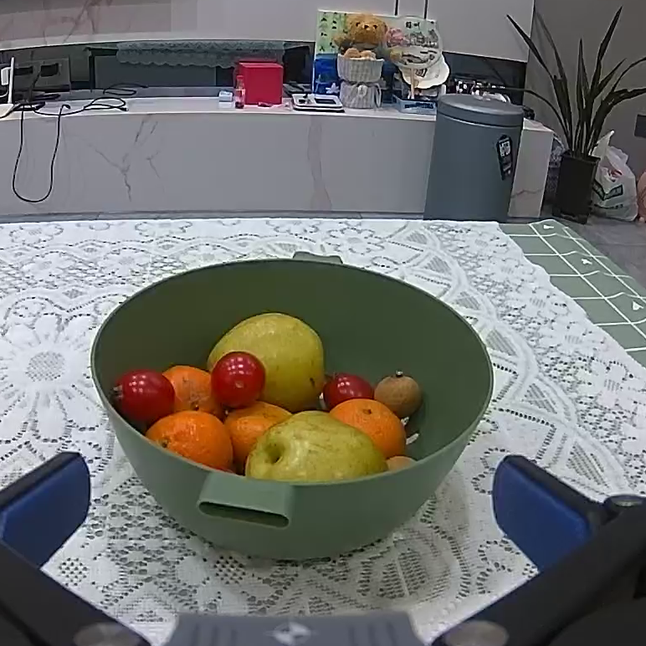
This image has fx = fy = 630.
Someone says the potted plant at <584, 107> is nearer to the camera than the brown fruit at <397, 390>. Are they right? No.
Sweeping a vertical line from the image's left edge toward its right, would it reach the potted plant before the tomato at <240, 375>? No.
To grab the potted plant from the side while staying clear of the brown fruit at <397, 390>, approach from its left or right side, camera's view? Right.
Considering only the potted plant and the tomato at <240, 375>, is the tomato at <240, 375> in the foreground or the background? The foreground.
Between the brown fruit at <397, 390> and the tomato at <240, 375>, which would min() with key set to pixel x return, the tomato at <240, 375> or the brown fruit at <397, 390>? The tomato.
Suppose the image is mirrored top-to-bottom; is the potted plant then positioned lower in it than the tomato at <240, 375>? Yes.
